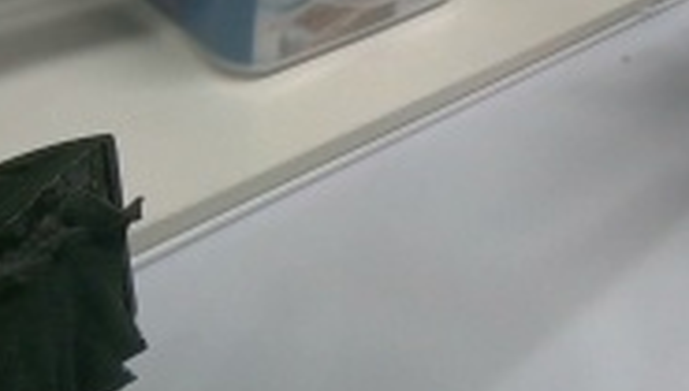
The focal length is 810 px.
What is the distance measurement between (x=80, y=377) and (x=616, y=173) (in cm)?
23.1

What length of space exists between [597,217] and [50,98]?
0.570 ft

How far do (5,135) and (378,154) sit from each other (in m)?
0.11

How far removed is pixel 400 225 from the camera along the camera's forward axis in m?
0.25

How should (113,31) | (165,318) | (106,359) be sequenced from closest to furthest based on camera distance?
(106,359)
(165,318)
(113,31)

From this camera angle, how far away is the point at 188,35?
10.55 inches

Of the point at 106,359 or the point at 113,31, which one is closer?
the point at 106,359

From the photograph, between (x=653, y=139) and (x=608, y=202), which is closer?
(x=608, y=202)

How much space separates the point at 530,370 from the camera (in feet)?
0.71

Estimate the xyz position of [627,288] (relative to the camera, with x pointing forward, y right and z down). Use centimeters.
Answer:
(24.1, 8.7, 2.9)

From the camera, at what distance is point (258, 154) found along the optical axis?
0.795 ft

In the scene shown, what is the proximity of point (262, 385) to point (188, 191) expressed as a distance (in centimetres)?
5.8

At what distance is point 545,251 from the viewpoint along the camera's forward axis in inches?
9.74

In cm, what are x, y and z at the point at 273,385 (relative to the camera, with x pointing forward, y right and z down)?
(20.6, -1.7, 4.7)

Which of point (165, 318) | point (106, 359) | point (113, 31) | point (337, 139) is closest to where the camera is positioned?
point (106, 359)

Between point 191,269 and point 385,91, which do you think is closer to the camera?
point 191,269

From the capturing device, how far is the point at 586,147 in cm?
28.5

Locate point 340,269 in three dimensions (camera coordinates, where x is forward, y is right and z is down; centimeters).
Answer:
(23.4, 0.0, 2.1)

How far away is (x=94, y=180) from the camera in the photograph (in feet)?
0.29

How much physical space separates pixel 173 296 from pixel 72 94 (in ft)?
0.24

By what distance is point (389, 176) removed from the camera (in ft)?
0.86

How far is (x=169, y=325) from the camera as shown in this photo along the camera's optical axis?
0.21 m

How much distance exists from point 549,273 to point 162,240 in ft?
0.37
